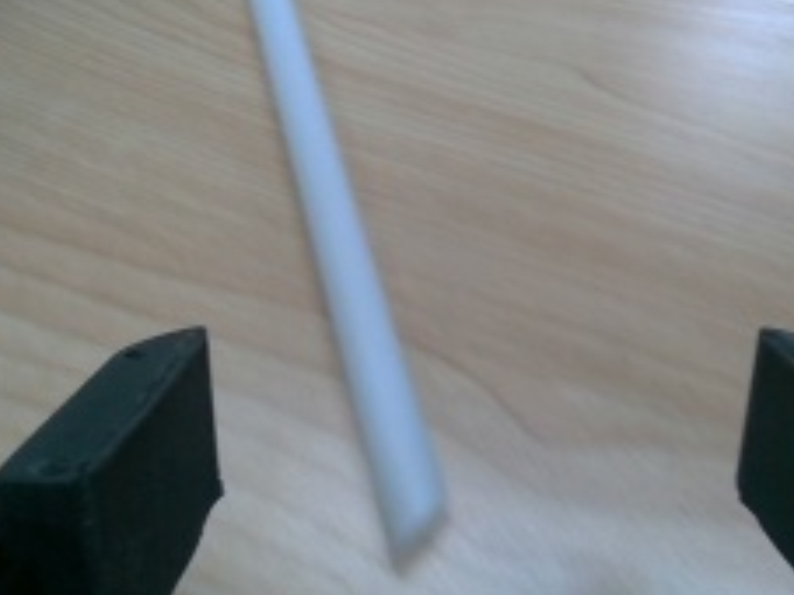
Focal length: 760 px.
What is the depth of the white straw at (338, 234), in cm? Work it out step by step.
Real size: about 1.3 cm
Opposite edges: (308, 242), (362, 228)
Size in pixels = sqrt((362 - 308)^2 + (242 - 228)^2) = 56 px
Distance from the camera = focal length * real size / size in pixels = 760 * 1.3 / 56 = 17.6 cm
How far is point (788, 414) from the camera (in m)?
0.089
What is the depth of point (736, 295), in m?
0.170
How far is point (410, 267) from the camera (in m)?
0.176
